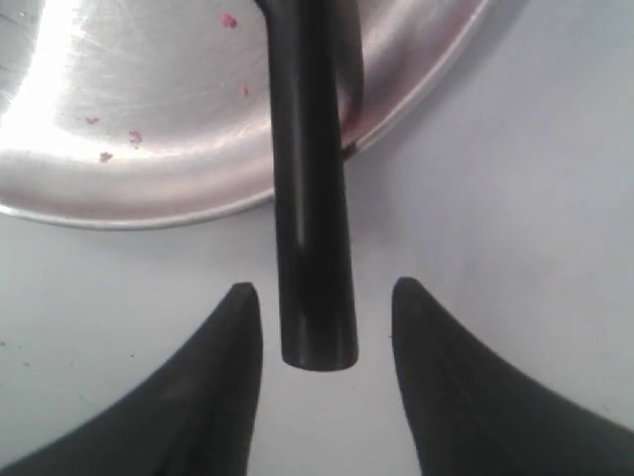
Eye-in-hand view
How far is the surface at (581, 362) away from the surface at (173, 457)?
That's roughly 0.157 m.

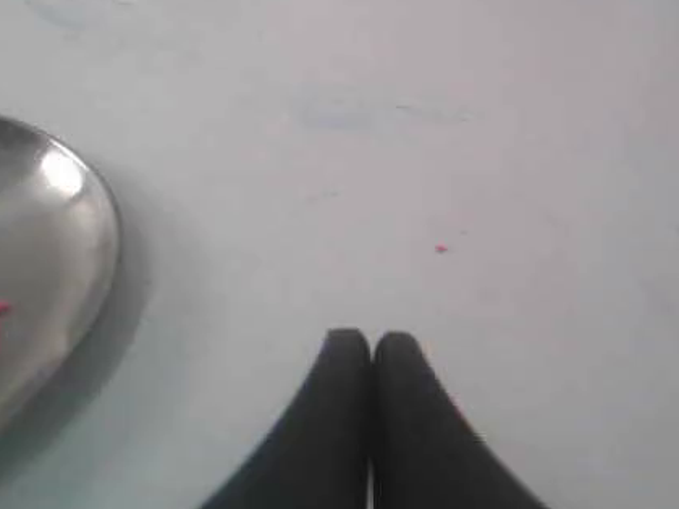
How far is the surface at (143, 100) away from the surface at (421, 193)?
That's roughly 0.175 m.

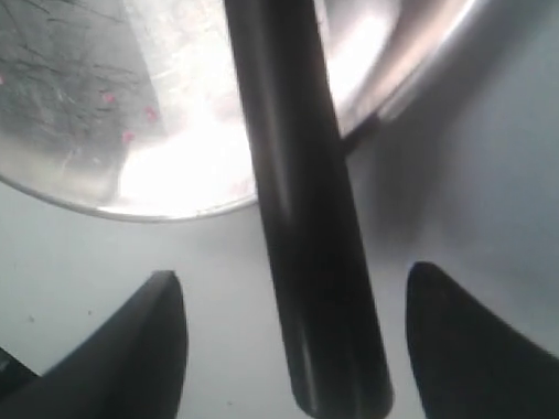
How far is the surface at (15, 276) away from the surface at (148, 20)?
That's roughly 0.146 m.

